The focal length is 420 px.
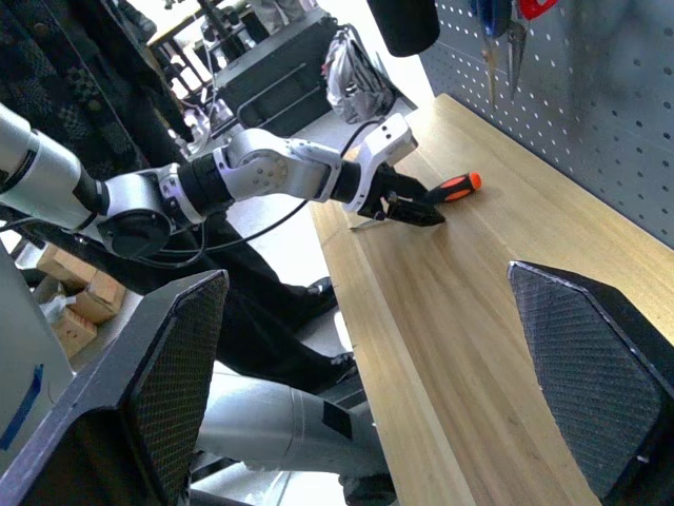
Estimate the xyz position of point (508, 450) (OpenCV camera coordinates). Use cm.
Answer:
(13.1, 14.8, 30.9)

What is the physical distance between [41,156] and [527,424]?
44.1 cm

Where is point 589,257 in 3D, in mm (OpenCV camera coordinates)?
(235, 4, 378)

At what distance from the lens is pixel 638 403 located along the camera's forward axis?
0.06 m

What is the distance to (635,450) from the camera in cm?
6.2

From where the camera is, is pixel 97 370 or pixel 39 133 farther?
pixel 39 133

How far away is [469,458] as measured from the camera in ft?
1.05

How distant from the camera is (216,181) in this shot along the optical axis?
0.42 metres

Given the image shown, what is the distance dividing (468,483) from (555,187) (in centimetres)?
31.8

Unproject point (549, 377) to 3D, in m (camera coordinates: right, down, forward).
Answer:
(0.046, 0.026, 0.087)

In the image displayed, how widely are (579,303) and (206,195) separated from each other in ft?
1.30

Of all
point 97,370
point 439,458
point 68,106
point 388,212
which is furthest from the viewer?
point 68,106

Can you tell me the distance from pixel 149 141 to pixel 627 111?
79.1 centimetres

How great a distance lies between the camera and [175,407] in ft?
0.23

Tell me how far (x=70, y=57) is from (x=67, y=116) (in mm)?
88

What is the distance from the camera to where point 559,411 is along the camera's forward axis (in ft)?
0.28

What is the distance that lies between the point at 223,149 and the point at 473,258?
0.29 metres

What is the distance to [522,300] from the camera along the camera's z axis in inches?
3.89

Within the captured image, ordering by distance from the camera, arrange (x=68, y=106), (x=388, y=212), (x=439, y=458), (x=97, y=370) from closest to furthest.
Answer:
(x=97, y=370)
(x=439, y=458)
(x=388, y=212)
(x=68, y=106)

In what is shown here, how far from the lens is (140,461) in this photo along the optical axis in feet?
0.20

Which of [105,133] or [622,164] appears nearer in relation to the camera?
[622,164]

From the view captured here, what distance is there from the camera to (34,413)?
0.28 m
